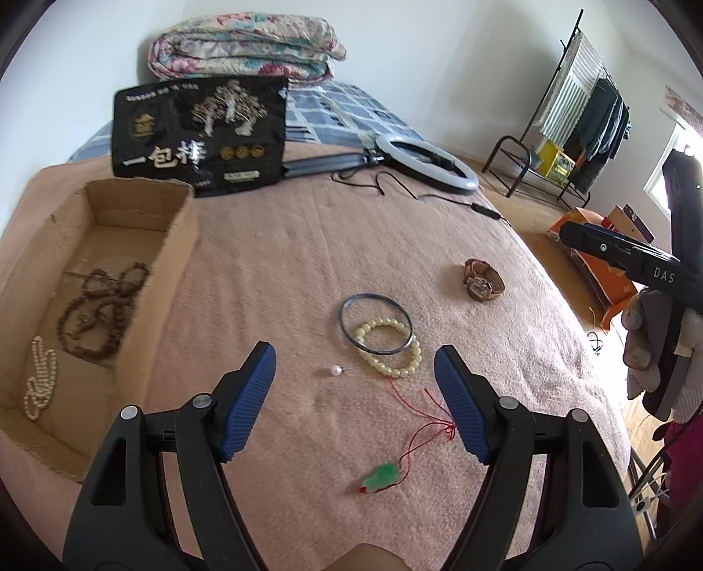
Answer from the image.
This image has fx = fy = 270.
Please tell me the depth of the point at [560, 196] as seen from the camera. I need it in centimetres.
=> 225.9 centimetres.
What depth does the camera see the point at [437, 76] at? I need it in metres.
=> 1.300 metres.
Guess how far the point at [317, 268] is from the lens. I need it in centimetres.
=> 27.1 centimetres.
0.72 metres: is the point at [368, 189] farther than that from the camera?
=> No.
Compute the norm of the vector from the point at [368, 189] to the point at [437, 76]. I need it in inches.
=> 60.1 inches.
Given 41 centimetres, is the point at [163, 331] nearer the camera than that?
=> Yes.
